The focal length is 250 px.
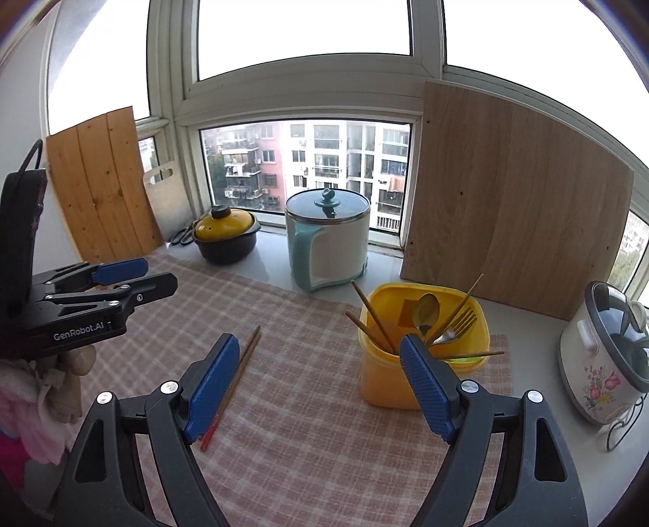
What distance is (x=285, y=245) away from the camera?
24.93 inches

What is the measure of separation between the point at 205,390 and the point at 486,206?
0.494 m

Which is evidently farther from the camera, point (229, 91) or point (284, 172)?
point (284, 172)

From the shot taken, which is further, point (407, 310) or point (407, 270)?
point (407, 270)

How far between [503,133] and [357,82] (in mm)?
295

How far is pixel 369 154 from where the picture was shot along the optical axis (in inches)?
21.40

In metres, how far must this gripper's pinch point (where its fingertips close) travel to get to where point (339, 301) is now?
0.346

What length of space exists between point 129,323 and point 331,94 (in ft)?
2.092

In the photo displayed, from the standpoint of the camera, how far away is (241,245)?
0.556 m

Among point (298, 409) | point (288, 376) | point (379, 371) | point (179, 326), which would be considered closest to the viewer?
point (379, 371)

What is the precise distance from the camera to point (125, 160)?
0.466 m

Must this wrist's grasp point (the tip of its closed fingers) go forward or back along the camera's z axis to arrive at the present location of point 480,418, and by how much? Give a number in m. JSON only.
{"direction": "back", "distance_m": 0.074}

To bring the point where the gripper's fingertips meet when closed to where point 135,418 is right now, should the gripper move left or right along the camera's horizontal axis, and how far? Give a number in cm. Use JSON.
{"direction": "left", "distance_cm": 6.3}

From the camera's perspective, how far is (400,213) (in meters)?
0.596

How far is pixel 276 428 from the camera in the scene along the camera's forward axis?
0.904 feet

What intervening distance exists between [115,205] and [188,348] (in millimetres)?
449

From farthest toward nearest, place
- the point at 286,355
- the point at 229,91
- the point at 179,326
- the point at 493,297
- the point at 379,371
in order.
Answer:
the point at 229,91 → the point at 493,297 → the point at 179,326 → the point at 286,355 → the point at 379,371

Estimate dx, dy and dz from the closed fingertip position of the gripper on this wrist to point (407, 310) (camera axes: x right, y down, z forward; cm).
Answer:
(11.4, 1.7, 18.2)

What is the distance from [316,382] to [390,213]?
453 millimetres

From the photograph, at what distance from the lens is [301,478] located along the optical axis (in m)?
0.220

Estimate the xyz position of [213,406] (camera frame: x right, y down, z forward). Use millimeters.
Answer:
(-41, 53, 81)

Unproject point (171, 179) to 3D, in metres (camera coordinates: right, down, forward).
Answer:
(-0.460, -0.280, 0.638)

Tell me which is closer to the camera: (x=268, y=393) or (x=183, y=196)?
(x=268, y=393)

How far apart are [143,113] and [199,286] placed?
592mm

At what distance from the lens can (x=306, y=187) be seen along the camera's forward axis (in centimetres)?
65.8

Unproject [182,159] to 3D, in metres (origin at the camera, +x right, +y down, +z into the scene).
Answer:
(-0.438, -0.351, 0.652)

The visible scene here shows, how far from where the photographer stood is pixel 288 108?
47.8 cm
